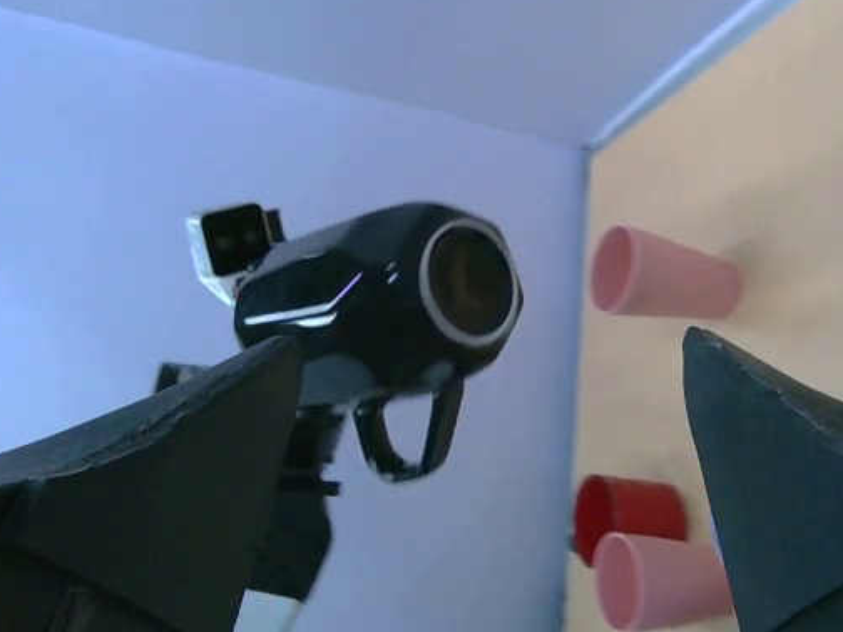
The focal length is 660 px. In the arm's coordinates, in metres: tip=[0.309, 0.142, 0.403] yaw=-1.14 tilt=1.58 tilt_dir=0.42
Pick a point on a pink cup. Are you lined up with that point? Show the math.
Pink cup: pixel (646, 275)
Where the gripper would land if lowered vertically: right of the picture
Offset right in the picture ≈ -0.255 m
Offset up in the picture ≈ 0.289 m
Picture right, in the arm's axes = (cos(yaw), sin(yaw)) = (cos(-1.14), sin(-1.14)) = (0.418, -0.909)
Picture up, in the arm's axes = (-sin(yaw), cos(yaw)) = (0.909, 0.418)
Move = offset right · picture right + offset up · picture up = -0.255 · (0.418, -0.909) + 0.289 · (0.909, 0.418) = (0.156, 0.353) m
New position = tip + move = (0.309, 0.142) + (0.156, 0.353) = (0.465, 0.495) m
Length of the move = √(0.156² + 0.353²) = 0.386 m
Lined up (within 0.02 m)? 0.386 ≥ 0.02, so no
